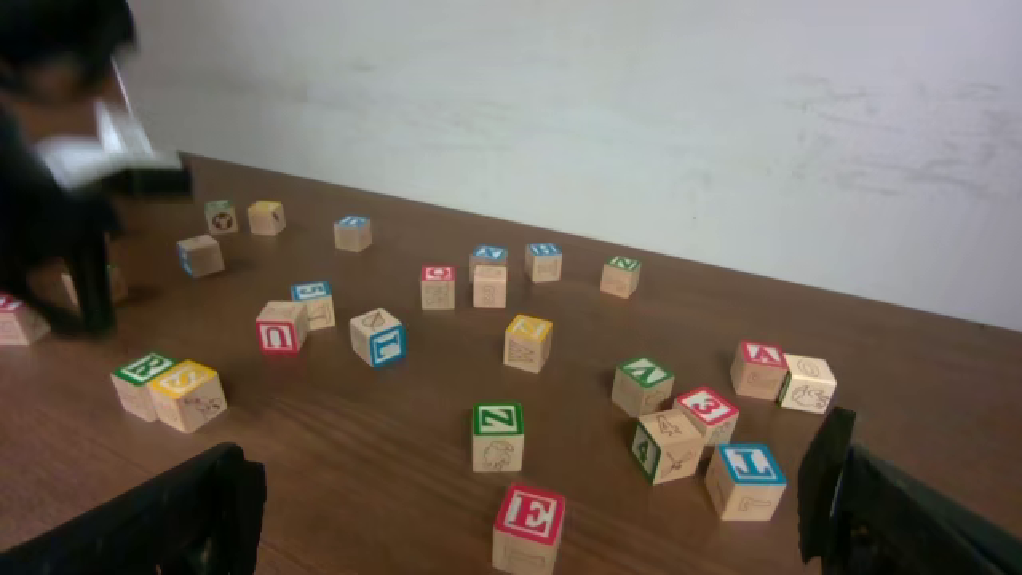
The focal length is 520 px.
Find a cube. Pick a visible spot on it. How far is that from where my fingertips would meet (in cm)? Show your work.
Where the fingertips would meet: pixel (505, 476), depth ≈ 9.5 cm
Cube: pixel (746, 484), depth ≈ 28.3 cm
Ahead = object depth - fingertip depth = 28.3 - 9.5 = 18.8 cm
Right of the fingertips ≈ 13.2 cm
Down from the fingertips ≈ 7.4 cm
Total distance = √(ahead² + right² + down²) = √(18.8² + 13.2² + 7.4²) = 24.1 cm
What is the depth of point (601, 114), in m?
0.59
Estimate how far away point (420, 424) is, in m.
0.35
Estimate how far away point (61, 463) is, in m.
0.31
